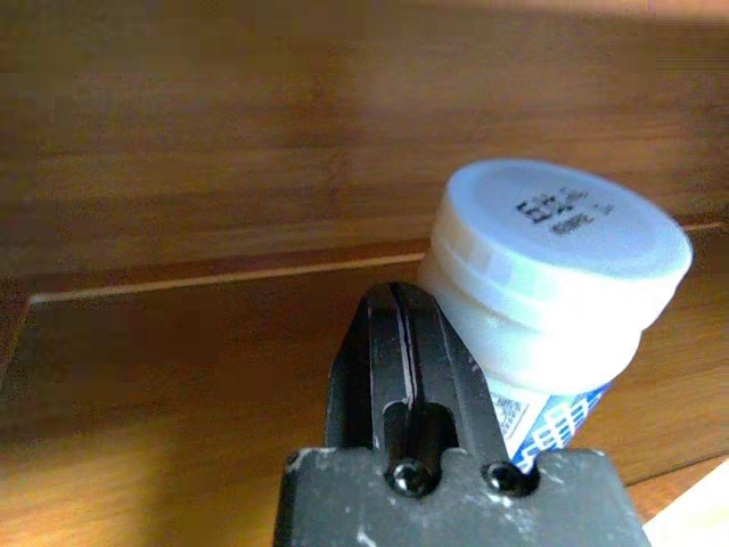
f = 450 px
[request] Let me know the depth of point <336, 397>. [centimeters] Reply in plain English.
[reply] Looking through the camera, point <336, 397> is about 7.5 cm away.
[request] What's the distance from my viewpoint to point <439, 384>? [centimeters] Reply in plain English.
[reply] From the lens, point <439, 384> is about 7.0 cm away.
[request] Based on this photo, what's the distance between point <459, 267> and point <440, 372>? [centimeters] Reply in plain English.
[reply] The distance separating point <459, 267> and point <440, 372> is roughly 2.1 cm.
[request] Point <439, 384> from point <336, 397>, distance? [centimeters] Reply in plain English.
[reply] Taking depth into account, point <439, 384> and point <336, 397> are 1.7 cm apart.
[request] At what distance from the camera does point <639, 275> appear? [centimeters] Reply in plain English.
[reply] The camera's distance to point <639, 275> comes out to 7.7 cm.
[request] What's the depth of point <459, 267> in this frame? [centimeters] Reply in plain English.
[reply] The camera is separated from point <459, 267> by 8.4 cm.
